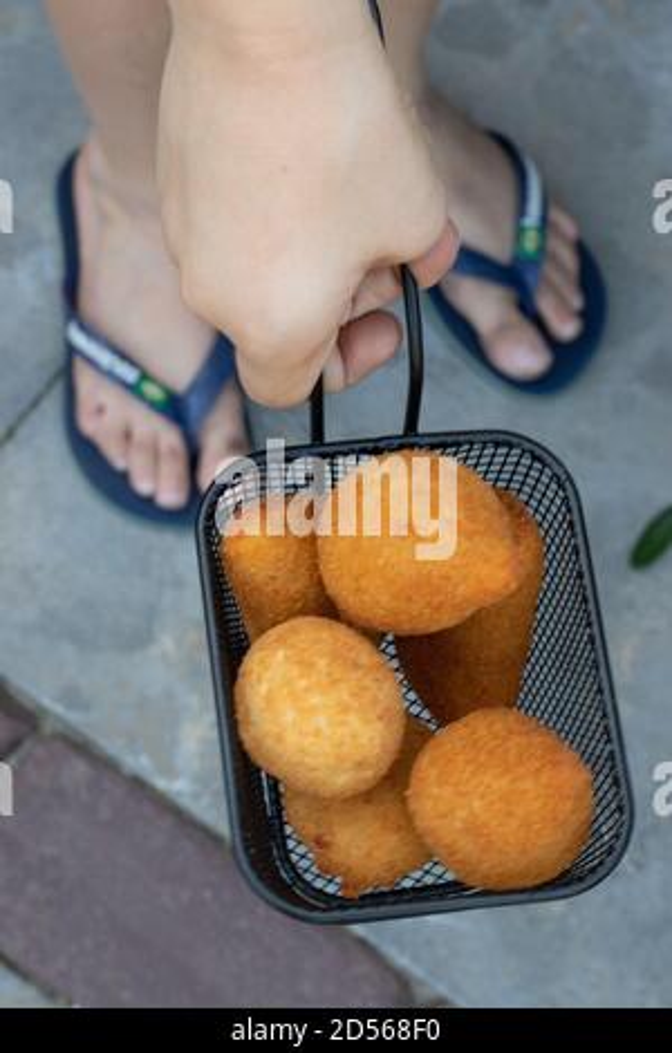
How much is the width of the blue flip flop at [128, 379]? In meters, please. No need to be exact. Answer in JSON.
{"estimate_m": 0.09}
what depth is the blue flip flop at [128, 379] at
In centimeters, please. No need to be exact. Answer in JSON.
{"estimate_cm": 116}
